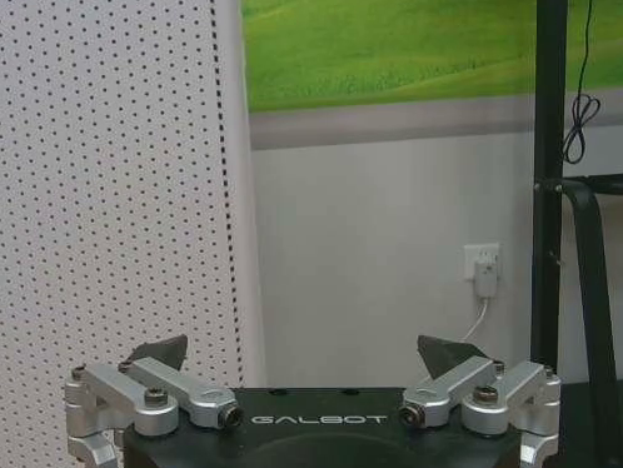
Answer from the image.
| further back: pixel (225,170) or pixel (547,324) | pixel (547,324) |
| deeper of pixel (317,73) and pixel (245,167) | pixel (317,73) |
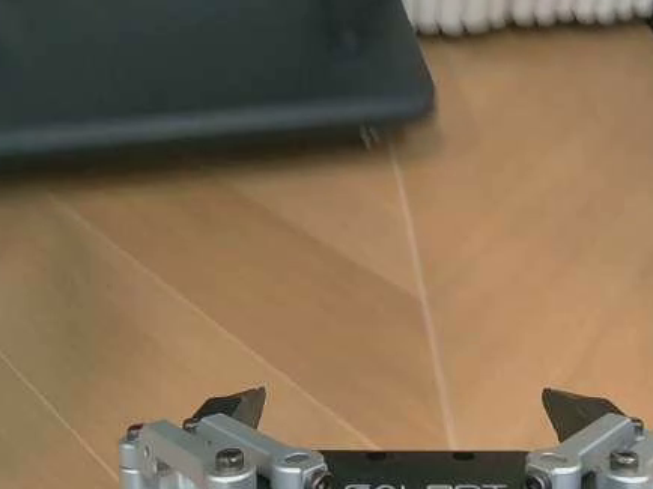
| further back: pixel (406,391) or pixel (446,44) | pixel (446,44) |
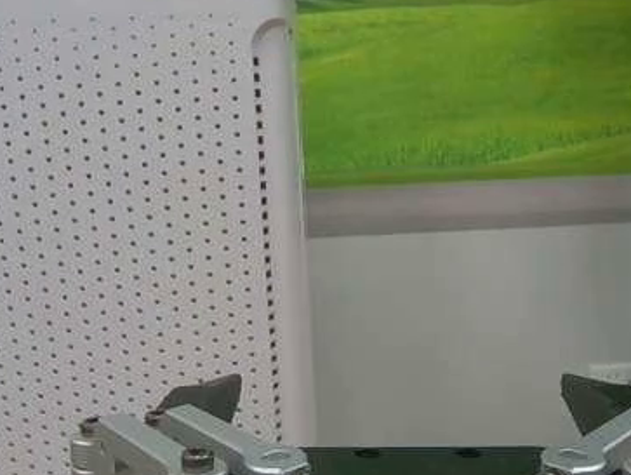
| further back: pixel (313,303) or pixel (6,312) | pixel (313,303) |
